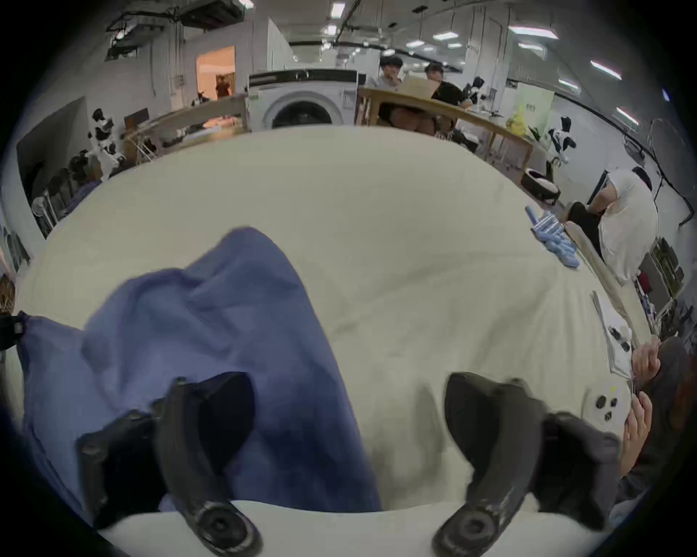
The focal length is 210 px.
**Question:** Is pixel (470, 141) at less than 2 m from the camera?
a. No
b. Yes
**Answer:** a

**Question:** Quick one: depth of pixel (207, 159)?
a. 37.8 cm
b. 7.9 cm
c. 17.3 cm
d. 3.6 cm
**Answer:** a

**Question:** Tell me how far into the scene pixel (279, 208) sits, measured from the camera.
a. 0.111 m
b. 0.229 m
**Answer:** b

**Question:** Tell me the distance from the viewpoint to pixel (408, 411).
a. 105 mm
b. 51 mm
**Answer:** a

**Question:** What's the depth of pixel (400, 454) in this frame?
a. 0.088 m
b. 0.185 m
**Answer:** a

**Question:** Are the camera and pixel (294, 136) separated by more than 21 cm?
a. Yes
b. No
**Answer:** a

